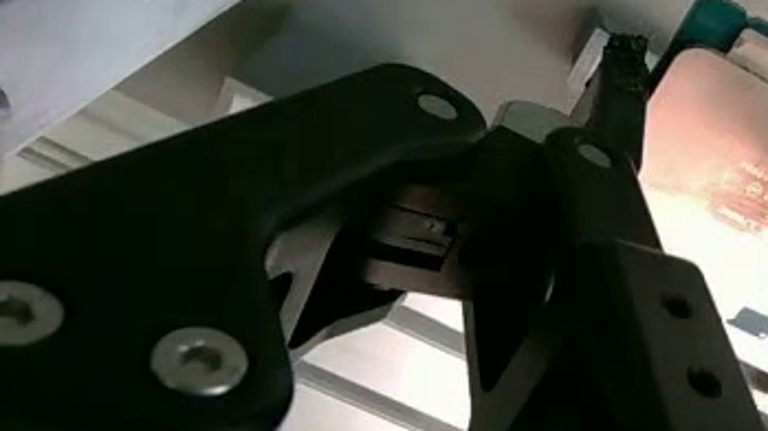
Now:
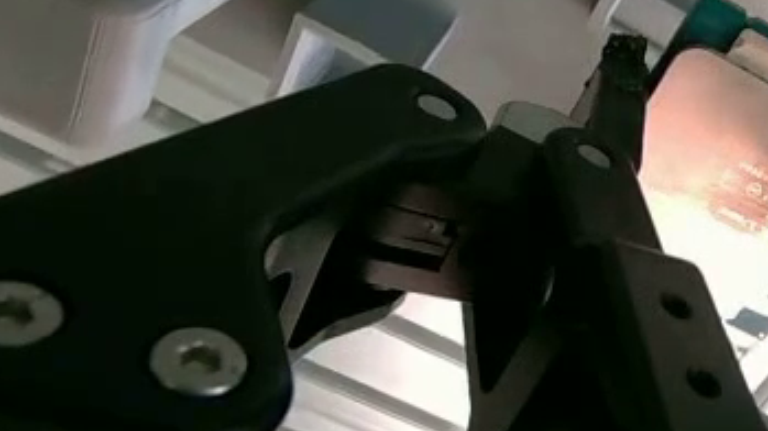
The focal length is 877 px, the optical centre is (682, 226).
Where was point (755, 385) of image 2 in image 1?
out of view
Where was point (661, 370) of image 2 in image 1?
on the gripper
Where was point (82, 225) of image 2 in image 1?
on the gripper
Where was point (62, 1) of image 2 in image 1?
out of view
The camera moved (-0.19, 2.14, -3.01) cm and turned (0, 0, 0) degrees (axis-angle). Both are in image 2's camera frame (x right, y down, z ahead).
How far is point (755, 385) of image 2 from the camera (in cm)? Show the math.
Match in image 1: out of view, so can't triangulate
Depth by eye: about 34.0 cm
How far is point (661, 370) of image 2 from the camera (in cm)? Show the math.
Match in image 1: it moves with the camera, so can't triangulate
Depth by eye: about 7.6 cm
